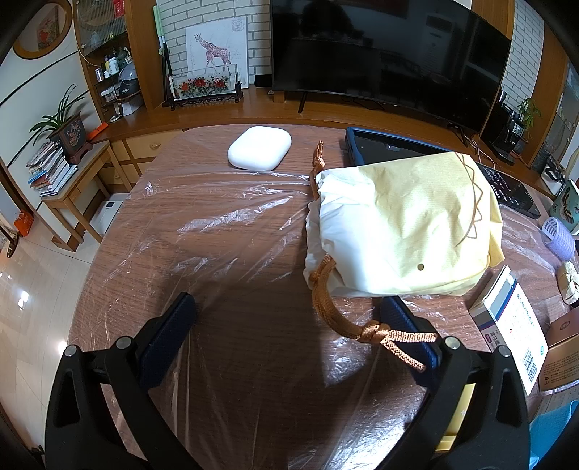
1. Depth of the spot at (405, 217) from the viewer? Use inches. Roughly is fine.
4
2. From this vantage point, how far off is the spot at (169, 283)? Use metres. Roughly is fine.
0.12
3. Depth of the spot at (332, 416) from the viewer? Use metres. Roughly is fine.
0.08
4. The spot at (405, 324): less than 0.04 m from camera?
No.
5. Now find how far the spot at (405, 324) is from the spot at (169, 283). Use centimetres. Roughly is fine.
12
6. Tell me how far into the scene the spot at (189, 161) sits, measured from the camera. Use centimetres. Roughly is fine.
18
